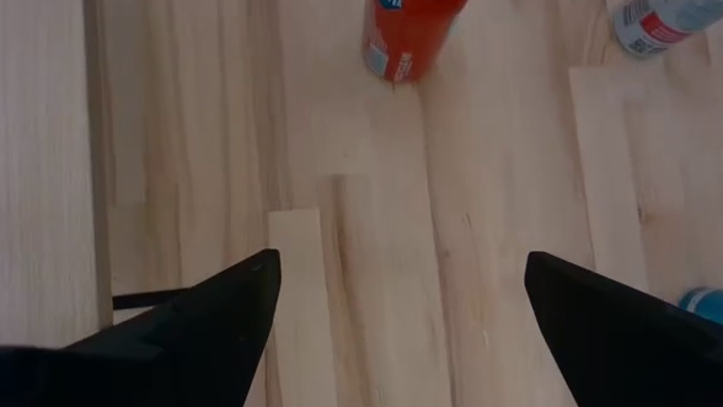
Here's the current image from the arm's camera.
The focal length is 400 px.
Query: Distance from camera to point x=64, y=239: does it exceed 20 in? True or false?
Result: False
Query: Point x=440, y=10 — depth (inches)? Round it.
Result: 9 in
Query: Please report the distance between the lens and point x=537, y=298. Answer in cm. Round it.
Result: 10 cm
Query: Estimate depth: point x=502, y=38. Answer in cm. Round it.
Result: 35 cm
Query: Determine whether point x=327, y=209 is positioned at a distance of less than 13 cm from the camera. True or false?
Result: False
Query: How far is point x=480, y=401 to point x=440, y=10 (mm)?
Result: 296 mm
